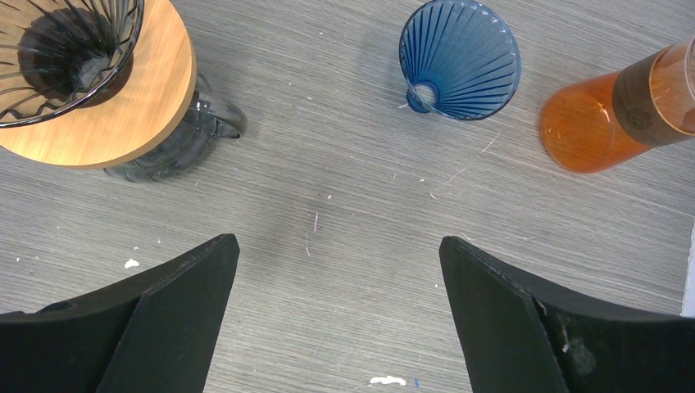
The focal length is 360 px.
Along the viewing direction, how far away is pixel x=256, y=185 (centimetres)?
30.5 cm.
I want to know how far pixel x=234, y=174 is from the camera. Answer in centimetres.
30.3 cm.
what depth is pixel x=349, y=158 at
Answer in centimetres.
31.9 cm.
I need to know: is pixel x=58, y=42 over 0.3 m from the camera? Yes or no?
No.
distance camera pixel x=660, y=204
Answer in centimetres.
36.2 cm.
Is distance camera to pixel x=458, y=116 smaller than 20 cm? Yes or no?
No.
